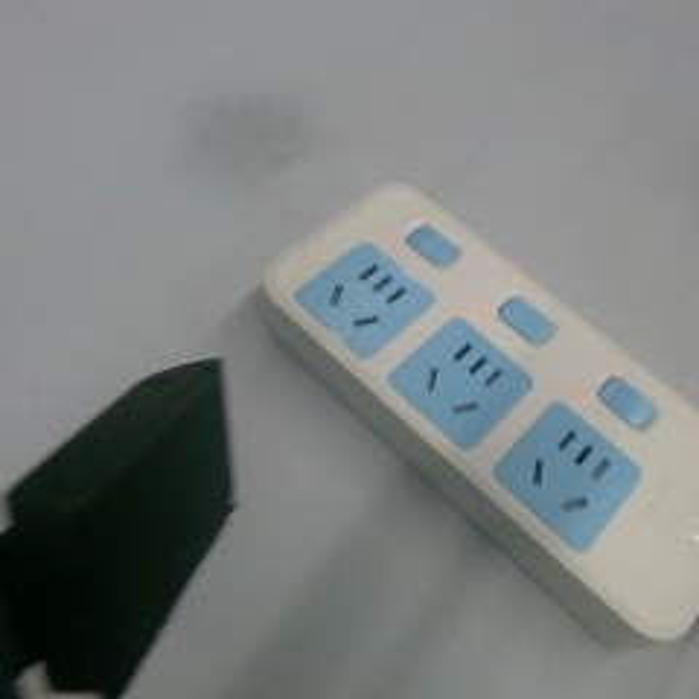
Prompt: The socket at pixel (458, 380) — how wide is it in reality? Roughly is fine. Don't use digits.
Response: three centimetres

Prompt: If I'm looking through this camera, how far away is the blue button at pixel (621, 397)? Roughly is fine. Don't use digits.
Response: twenty centimetres

